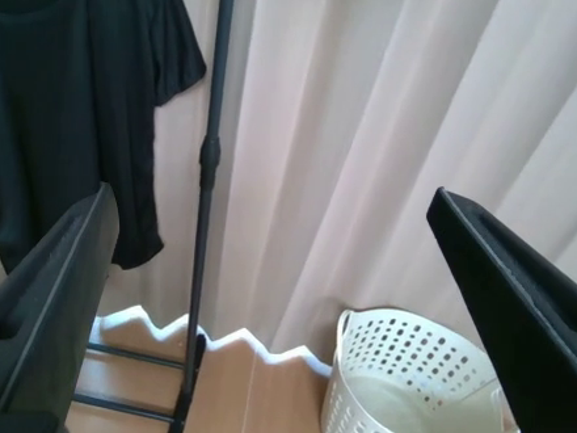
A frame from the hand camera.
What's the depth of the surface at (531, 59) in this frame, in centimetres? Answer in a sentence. It's about 77.7 centimetres away.
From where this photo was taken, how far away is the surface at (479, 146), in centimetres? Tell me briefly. Roughly 87.3 centimetres from the viewpoint.
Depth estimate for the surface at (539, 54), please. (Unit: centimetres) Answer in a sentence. The surface at (539, 54) sits about 77.4 centimetres away.
